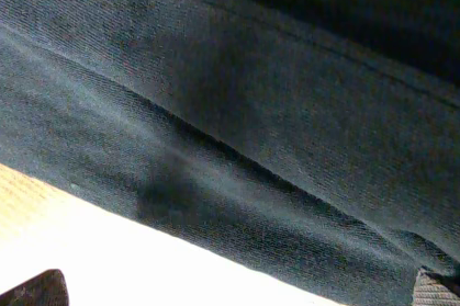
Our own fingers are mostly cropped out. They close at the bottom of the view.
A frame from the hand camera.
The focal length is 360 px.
For the fingers to point right at the dark garment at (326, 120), the wrist-cam view says move up.
As far as I can tell, the dark garment is 8.5 cm from the camera.
Compared with the jaws, the dark garment is off to the right.
